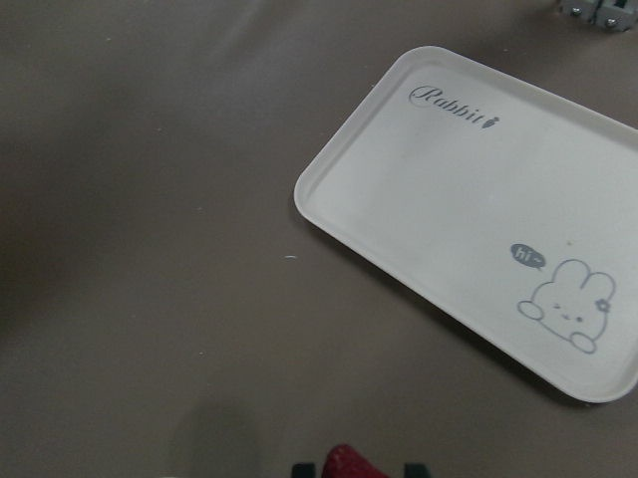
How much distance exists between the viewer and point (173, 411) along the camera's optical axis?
1.269 feet

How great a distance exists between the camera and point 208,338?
406 millimetres

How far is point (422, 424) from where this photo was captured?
344 millimetres

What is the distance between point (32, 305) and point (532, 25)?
0.568 metres

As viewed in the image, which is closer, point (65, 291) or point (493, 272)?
point (493, 272)

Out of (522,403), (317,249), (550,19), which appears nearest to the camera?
(522,403)

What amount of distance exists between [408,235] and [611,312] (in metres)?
0.163

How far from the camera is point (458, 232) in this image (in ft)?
1.290

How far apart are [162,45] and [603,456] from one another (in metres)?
0.598

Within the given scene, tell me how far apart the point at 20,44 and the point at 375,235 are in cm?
56.7

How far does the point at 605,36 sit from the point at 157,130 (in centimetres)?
46.2

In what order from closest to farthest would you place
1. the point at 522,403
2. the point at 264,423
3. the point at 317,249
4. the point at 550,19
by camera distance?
the point at 522,403, the point at 264,423, the point at 317,249, the point at 550,19

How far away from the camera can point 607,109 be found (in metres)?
0.406

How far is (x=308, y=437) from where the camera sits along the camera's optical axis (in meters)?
0.357

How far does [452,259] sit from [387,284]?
5.8 cm

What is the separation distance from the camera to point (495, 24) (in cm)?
46.5

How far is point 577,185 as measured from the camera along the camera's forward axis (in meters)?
0.387

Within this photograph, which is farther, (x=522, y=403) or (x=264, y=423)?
(x=264, y=423)

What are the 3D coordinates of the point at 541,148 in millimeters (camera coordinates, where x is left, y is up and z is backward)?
(-195, 78, -406)

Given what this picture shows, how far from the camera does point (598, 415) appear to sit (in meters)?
0.323

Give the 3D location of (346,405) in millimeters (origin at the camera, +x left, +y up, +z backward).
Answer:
(-20, -132, -360)

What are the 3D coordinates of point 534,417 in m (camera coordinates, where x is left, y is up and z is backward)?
(-0.154, -0.130, -0.330)

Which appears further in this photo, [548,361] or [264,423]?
[264,423]
